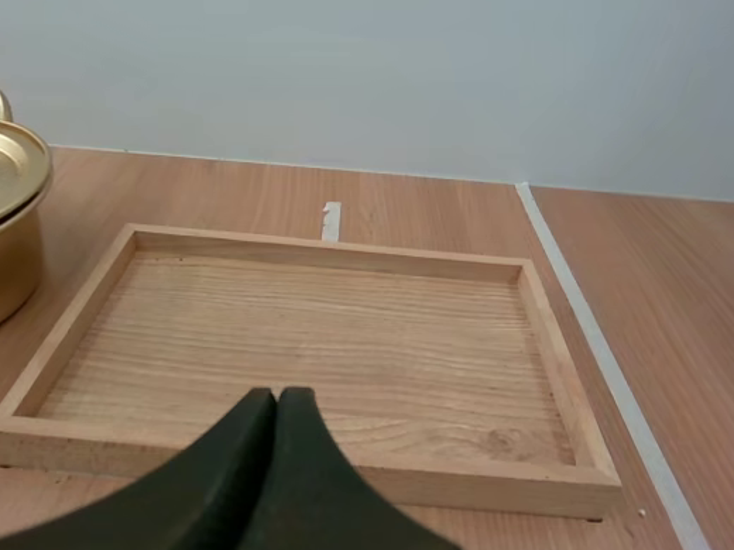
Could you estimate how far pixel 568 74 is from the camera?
434mm

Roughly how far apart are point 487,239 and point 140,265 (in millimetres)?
245

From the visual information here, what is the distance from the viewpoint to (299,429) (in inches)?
3.79

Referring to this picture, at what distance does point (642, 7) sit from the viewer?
404 millimetres

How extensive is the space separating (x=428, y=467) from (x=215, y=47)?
352mm

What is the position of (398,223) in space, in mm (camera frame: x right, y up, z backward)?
(24, 40, -419)

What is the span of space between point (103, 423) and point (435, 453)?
5.89 inches

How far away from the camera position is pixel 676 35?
1.369 ft

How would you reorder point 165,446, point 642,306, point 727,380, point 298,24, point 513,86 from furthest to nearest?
point 513,86 > point 298,24 > point 642,306 > point 727,380 > point 165,446

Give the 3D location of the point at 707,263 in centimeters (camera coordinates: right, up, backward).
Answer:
(25.3, 0.9, -41.6)

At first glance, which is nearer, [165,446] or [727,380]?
[165,446]

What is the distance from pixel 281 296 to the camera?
1.058 feet

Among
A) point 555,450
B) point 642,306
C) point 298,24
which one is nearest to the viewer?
point 555,450

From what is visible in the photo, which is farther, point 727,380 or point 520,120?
point 520,120

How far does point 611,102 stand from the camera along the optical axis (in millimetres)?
448

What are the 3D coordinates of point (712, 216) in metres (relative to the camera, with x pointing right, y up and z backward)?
(0.295, 0.051, -0.478)

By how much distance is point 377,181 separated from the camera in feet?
1.55

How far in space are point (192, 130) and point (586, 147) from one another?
0.34 meters

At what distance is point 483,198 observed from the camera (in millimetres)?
465

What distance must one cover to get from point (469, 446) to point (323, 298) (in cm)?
12.1

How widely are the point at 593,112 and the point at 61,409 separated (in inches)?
17.05

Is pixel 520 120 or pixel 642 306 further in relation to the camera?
pixel 520 120

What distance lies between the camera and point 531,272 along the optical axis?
0.34 metres
